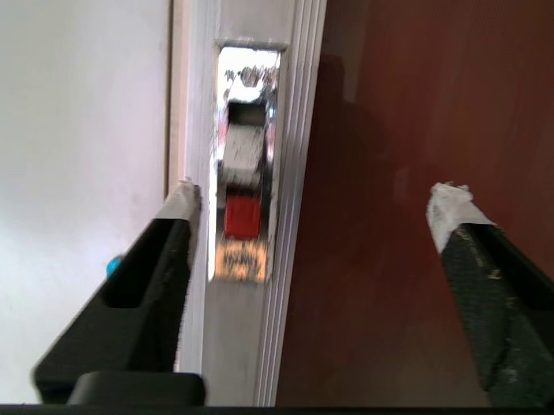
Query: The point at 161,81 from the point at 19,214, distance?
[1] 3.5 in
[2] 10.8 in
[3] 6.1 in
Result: 2
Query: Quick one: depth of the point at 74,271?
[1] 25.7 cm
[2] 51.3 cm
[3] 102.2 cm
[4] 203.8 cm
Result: 2
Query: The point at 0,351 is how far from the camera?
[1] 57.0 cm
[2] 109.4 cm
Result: 1
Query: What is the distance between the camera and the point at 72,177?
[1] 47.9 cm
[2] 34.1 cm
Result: 1
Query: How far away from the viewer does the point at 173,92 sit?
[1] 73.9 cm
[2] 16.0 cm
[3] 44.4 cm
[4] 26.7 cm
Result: 3
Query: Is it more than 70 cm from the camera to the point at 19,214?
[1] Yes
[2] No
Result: 2
